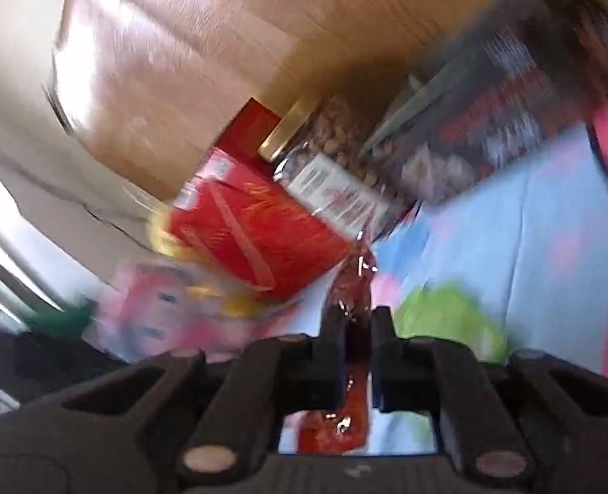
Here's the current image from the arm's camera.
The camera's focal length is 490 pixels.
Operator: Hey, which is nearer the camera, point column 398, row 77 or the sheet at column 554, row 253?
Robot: The closer one is the sheet at column 554, row 253.
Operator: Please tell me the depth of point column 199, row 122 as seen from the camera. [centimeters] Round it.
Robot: The camera is 69 cm from point column 199, row 122.
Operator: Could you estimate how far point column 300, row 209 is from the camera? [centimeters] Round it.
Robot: Roughly 54 cm.
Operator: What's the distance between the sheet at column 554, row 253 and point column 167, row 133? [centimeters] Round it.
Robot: They're about 65 cm apart.
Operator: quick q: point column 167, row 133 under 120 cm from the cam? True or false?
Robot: True
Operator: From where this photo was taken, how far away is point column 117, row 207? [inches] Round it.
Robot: Estimated at 37 in.
